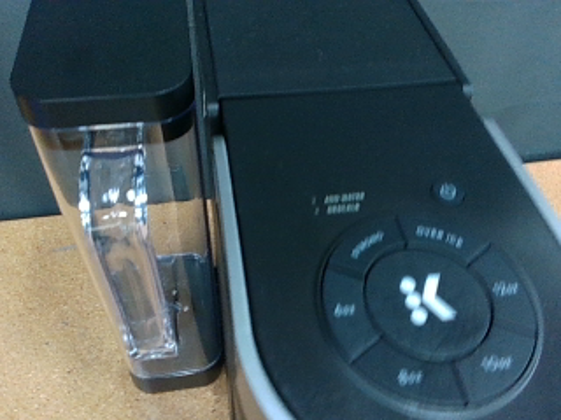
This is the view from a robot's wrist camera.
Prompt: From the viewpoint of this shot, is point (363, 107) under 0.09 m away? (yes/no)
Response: no

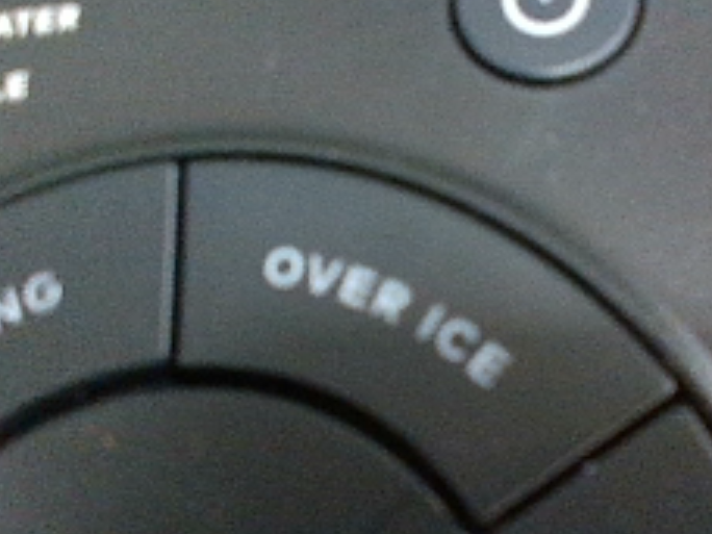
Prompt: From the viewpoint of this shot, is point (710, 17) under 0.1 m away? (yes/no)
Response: yes

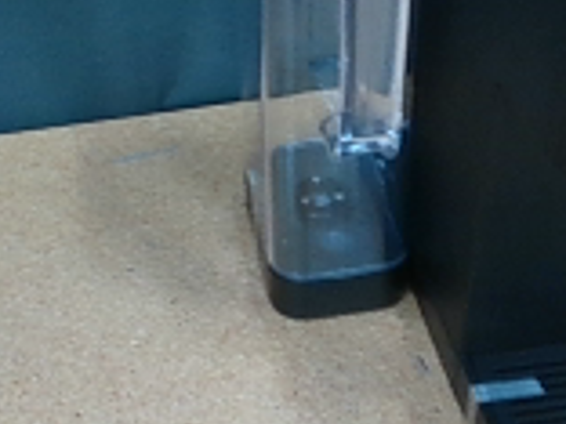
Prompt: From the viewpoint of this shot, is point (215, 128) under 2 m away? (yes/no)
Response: yes

